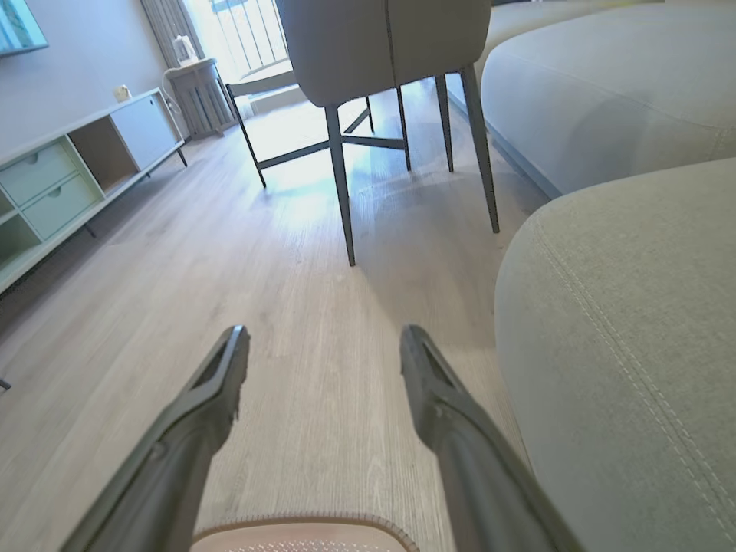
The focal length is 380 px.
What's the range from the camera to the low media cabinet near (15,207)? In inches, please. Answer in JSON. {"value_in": 51.1}
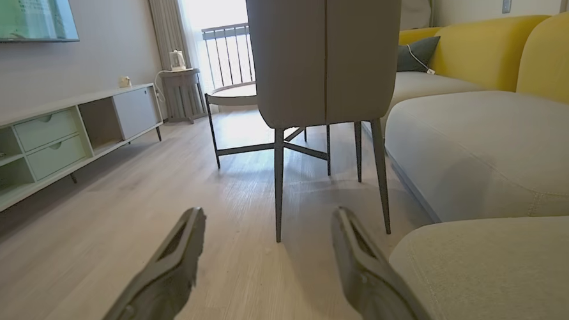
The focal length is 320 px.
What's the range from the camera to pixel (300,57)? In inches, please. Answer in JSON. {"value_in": 34.8}
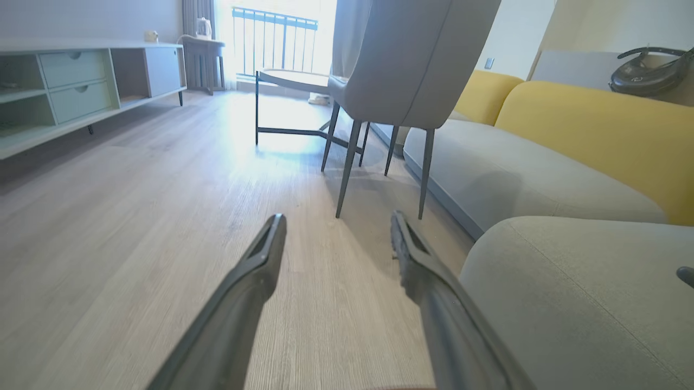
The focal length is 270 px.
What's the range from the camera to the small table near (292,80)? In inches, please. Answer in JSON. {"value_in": 56.4}
